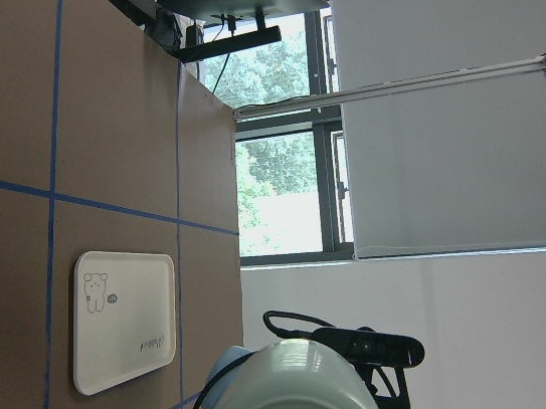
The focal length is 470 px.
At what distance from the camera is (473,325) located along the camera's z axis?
2098 mm

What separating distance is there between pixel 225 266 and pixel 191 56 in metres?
0.59

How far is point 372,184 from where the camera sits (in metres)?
2.43

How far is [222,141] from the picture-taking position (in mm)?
1373

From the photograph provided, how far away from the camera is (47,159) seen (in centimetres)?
68.5

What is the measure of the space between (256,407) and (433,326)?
86.32 inches

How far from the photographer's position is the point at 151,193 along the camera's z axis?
37.82 inches

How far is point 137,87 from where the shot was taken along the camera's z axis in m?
0.94

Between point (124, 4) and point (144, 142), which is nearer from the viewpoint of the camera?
point (144, 142)

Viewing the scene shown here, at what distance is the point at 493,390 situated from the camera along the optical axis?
6.711 ft

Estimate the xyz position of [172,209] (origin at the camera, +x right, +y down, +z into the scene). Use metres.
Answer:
(-0.225, 0.011, 1.040)

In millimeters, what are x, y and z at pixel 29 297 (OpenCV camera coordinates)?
(-332, 128, 631)

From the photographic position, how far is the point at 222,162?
4.458ft

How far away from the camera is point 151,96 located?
99.4 centimetres

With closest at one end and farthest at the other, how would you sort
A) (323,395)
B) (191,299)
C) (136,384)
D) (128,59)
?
(323,395) < (136,384) < (128,59) < (191,299)

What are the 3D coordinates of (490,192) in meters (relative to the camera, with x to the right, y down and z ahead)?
(1.035, -0.058, 2.252)

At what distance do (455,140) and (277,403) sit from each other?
2.39m

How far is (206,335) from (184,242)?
24.7 cm

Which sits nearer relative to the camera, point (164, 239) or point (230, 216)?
point (164, 239)

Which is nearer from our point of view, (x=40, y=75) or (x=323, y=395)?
(x=323, y=395)

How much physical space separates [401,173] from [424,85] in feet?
3.35

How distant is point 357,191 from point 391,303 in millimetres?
598

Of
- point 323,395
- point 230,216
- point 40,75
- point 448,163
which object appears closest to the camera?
point 323,395
